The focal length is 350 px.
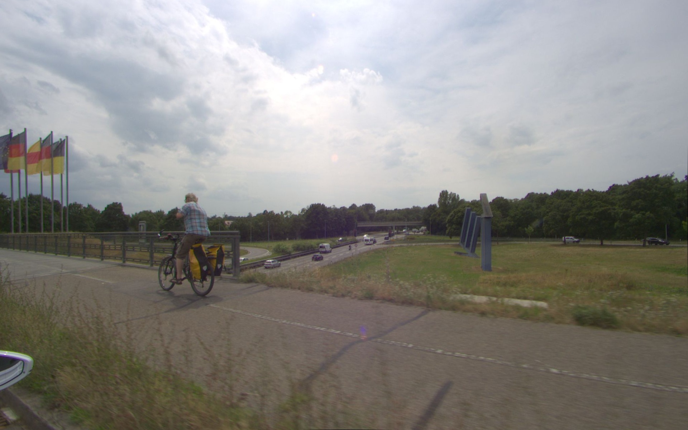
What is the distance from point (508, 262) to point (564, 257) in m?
11.4

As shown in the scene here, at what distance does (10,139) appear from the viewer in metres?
65.0

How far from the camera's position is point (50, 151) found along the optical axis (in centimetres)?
6640

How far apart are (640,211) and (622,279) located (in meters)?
62.6

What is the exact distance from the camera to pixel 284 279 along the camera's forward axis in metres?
7.61

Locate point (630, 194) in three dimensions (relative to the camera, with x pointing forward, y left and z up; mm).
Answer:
(79914, -64882, 5821)

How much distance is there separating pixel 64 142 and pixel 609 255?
361 ft

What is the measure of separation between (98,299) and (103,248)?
27.7 ft

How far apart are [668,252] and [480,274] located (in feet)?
117

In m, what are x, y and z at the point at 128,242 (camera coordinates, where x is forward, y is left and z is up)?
(12.20, 7.50, -0.70)

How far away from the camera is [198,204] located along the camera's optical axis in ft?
21.8

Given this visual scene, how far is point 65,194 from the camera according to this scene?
72.6 m

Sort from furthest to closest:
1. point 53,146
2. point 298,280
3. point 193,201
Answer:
point 53,146 > point 298,280 > point 193,201

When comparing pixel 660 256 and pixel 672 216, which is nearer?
pixel 660 256

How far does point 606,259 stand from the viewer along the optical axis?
210 ft

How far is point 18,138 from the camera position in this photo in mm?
63439

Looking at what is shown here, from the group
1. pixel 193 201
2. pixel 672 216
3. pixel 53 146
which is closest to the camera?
pixel 193 201

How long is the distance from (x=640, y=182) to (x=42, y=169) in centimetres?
12387

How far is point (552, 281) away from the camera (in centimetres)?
4002

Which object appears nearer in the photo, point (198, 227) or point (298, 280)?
point (198, 227)

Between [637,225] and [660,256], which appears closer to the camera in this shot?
[660,256]

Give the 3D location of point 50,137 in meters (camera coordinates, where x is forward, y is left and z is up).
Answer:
(66.24, 55.33, 15.31)

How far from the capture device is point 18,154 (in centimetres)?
6342
